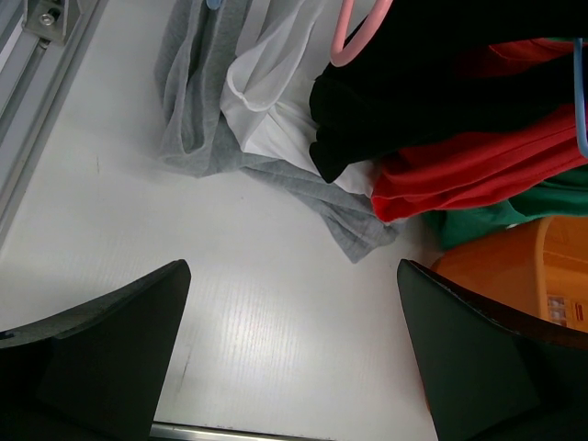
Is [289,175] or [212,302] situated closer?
[212,302]

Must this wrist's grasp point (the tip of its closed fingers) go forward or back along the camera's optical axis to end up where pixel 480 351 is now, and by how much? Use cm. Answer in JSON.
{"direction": "back", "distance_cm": 6.5}

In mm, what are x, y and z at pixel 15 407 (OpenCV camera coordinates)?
(-48, 31, 61)

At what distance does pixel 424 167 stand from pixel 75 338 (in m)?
0.280

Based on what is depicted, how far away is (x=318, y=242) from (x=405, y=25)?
22.6cm

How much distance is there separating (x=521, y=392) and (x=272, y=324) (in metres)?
0.316

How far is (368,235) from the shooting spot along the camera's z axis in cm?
42.3

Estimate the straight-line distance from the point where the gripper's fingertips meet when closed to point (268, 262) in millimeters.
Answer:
235

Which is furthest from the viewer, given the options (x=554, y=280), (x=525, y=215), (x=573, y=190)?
(x=554, y=280)

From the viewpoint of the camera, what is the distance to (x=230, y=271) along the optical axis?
1.198 feet

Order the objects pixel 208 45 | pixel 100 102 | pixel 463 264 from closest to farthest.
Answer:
1. pixel 208 45
2. pixel 100 102
3. pixel 463 264

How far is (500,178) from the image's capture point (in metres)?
0.260

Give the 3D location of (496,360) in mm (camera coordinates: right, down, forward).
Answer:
(44, 29, 77)

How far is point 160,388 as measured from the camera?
0.122 m

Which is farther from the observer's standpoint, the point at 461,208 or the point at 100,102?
the point at 100,102

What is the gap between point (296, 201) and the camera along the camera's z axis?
409 millimetres

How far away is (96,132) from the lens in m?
0.353

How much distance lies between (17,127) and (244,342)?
0.289 meters

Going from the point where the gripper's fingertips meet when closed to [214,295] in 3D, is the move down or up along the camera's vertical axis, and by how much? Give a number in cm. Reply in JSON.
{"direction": "down", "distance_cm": 5.1}

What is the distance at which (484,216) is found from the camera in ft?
1.253

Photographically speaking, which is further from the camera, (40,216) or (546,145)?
(40,216)

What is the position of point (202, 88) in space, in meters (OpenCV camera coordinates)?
(-0.072, -0.106, 0.277)

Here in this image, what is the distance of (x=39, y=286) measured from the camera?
0.307 m

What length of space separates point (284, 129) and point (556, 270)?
0.440m

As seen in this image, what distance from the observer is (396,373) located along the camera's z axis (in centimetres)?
40.9

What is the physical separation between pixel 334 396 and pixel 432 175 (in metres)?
0.246

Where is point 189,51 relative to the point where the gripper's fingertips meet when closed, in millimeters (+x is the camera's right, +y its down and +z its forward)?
(-68, -132, 87)
